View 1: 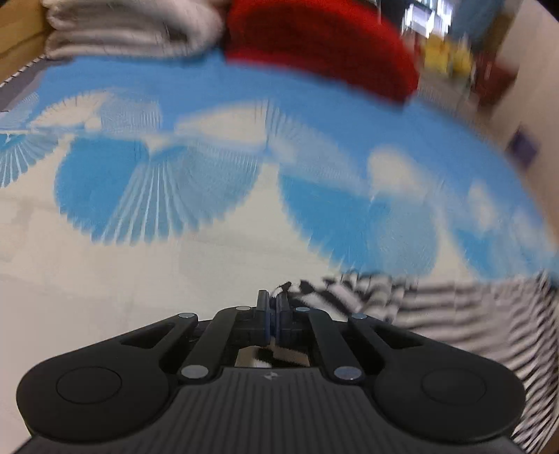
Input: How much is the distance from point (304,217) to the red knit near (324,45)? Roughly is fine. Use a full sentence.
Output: The distance from point (304,217) to the red knit near (324,45) is 0.51m.
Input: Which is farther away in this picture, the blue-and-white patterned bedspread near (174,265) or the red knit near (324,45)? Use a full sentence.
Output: Between the red knit near (324,45) and the blue-and-white patterned bedspread near (174,265), the one that lies farther from the camera is the red knit.
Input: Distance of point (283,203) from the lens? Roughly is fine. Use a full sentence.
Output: The z-distance from the camera to point (283,203) is 0.29m.
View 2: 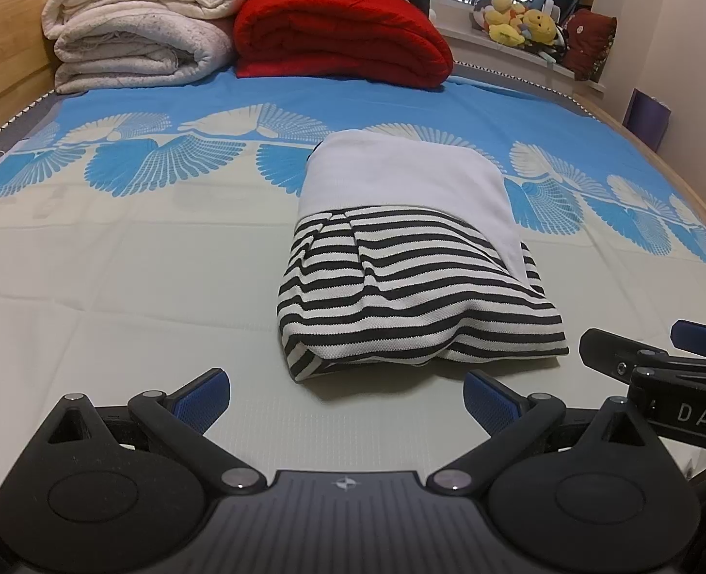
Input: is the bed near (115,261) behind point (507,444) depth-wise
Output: Yep.
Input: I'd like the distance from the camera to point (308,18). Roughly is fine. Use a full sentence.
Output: The distance from the camera to point (308,18) comes out to 0.67m.
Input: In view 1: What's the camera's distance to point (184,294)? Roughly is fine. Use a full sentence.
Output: The distance from the camera to point (184,294) is 0.20m.
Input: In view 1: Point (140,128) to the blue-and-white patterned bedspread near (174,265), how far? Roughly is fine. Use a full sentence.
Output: Measured point to point, point (140,128) and the blue-and-white patterned bedspread near (174,265) are 0.22m apart.
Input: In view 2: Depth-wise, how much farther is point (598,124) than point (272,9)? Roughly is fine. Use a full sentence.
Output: With point (272,9) set to zero depth, point (598,124) sits at 0.40m.
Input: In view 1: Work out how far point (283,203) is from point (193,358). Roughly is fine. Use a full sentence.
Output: The estimated distance from point (193,358) to point (283,203) is 0.24m.
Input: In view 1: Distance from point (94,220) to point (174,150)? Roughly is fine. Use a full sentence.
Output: Point (174,150) and point (94,220) are 0.13m apart.
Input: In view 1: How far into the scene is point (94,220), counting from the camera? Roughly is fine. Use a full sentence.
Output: The camera sees point (94,220) at a depth of 0.21m.
